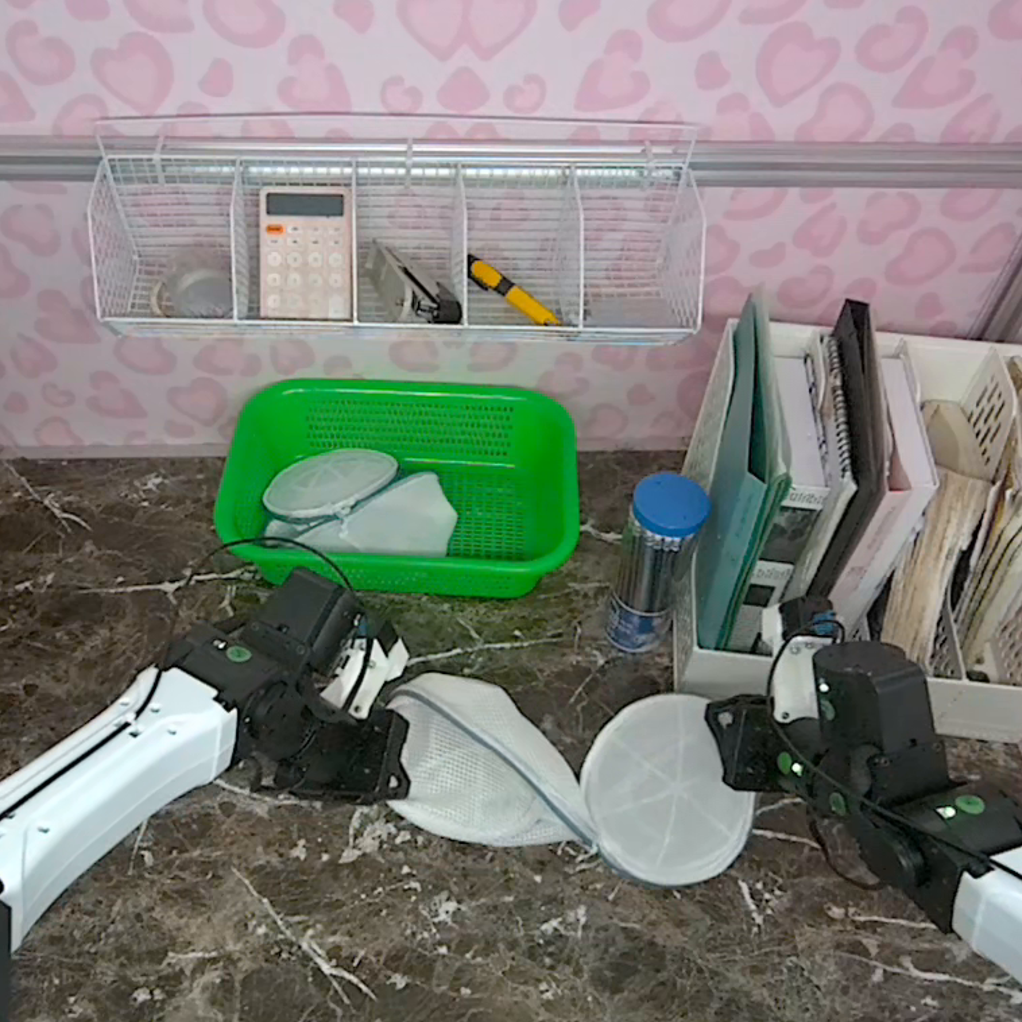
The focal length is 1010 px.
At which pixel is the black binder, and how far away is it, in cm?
(858, 359), 86.5 cm
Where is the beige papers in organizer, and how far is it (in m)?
(990, 475), 0.930 m
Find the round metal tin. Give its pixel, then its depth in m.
(201, 291), 0.946 m
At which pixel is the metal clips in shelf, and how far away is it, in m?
(406, 294), 0.909 m
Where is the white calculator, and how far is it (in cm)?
(306, 274), 96.4 cm
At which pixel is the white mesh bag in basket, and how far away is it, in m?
(339, 499), 1.082 m
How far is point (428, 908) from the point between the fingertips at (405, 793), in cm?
12.6
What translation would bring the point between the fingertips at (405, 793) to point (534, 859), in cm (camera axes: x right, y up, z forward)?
11.7, -8.0, 7.9
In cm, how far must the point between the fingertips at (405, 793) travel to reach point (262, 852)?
17.4
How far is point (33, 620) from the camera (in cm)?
108.0
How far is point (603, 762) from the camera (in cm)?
90.2
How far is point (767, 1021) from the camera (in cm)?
82.1
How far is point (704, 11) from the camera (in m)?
0.888
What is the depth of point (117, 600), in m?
1.098
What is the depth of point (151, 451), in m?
1.258
